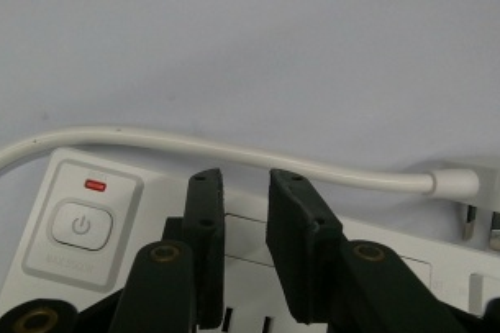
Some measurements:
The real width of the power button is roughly 1.8 cm.
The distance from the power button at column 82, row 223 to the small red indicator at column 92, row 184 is 1.3 cm.
